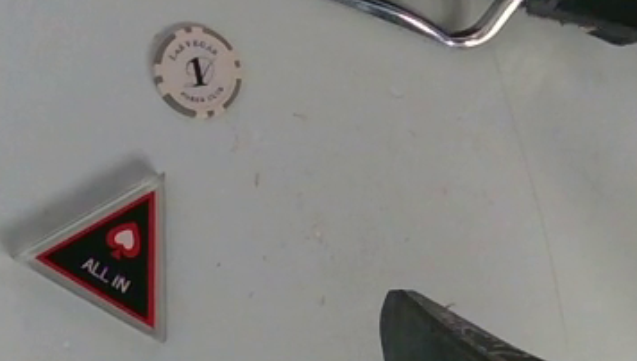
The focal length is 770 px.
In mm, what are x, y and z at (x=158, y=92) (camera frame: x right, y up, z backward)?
(-69, 38, -325)

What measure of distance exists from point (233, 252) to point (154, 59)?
0.09m

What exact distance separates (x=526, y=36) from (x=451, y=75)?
0.06 metres

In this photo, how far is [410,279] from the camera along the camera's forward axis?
14.94 inches

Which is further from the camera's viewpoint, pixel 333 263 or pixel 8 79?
pixel 333 263

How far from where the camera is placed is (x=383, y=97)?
38.4 cm

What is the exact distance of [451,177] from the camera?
0.40m

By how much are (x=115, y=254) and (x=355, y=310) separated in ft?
0.39

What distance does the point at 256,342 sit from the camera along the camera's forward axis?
0.34 meters

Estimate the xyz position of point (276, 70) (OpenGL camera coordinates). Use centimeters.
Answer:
(-2.0, 5.0, -35.6)

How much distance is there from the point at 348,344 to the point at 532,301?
0.11m

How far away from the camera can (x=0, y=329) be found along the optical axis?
0.919ft

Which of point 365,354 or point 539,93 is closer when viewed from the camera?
point 365,354

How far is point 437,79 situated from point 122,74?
0.16m

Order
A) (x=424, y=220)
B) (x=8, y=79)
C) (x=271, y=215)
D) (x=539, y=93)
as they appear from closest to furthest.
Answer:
(x=8, y=79), (x=271, y=215), (x=424, y=220), (x=539, y=93)

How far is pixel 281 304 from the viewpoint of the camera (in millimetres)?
343

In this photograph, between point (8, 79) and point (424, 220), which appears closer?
point (8, 79)

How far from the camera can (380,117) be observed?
382 mm

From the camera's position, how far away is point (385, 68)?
1.269 ft

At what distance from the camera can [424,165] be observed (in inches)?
15.41

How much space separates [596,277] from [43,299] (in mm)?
292

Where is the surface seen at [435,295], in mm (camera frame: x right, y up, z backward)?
(54, -56, -385)

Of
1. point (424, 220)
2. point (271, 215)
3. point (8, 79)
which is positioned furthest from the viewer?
point (424, 220)
